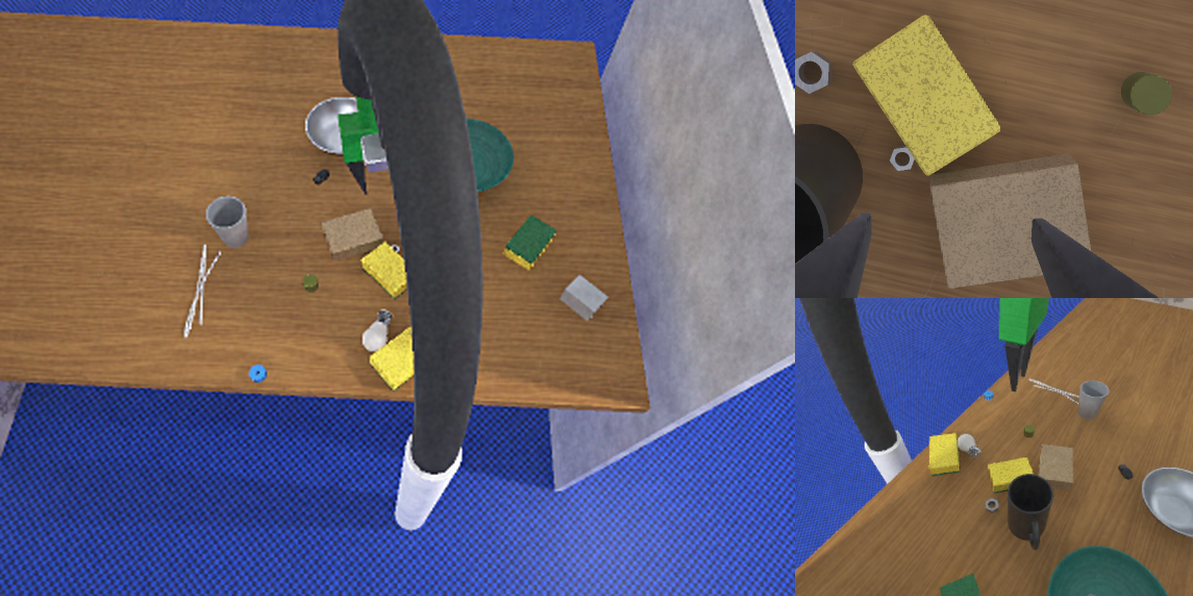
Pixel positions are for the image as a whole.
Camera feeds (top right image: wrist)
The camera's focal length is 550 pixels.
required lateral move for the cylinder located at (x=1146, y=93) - Right
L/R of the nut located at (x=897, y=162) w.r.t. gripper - Left
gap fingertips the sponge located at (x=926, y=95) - 22 centimetres
